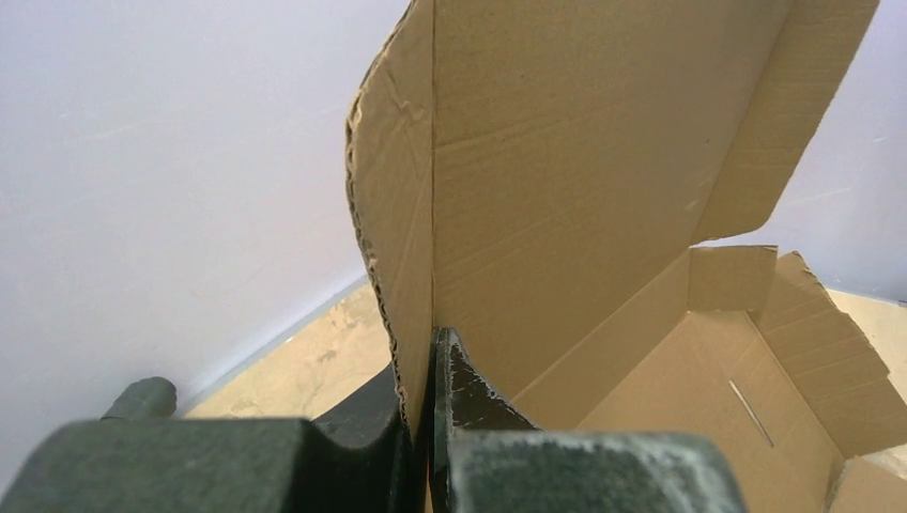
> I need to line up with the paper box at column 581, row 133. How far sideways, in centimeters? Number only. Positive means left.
-5.0
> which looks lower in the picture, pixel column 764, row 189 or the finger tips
The finger tips.
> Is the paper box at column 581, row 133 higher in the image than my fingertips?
Yes.
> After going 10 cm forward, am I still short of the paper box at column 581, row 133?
No.
